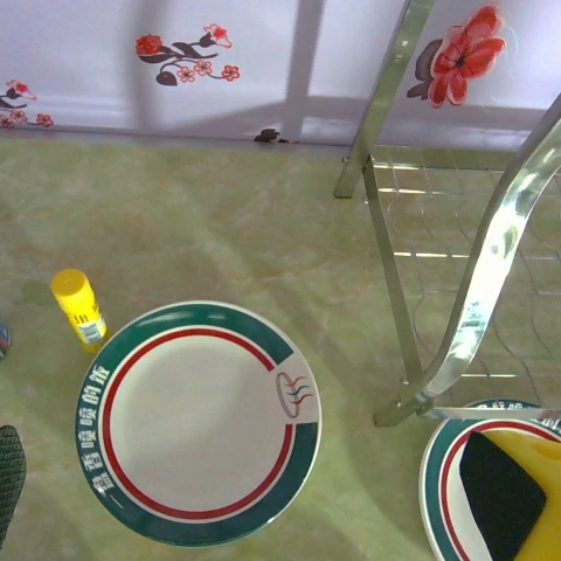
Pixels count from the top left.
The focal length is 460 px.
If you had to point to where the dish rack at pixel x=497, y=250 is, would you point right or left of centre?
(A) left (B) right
B
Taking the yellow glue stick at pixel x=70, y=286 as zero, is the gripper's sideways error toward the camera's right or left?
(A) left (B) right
B
